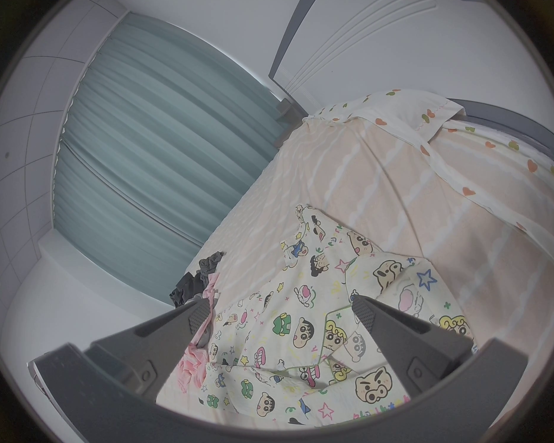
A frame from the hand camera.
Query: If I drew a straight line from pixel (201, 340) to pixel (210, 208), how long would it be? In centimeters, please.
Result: Straight line: 131.1 centimeters.
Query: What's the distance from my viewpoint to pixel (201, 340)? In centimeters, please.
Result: That's 42.9 centimeters.
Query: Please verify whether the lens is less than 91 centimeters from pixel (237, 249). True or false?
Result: True
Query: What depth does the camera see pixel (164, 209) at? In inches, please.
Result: Roughly 55.9 inches from the viewpoint.
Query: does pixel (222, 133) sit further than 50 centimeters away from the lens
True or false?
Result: True
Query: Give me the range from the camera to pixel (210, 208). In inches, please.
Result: Pixel (210, 208) sits about 60.3 inches away.
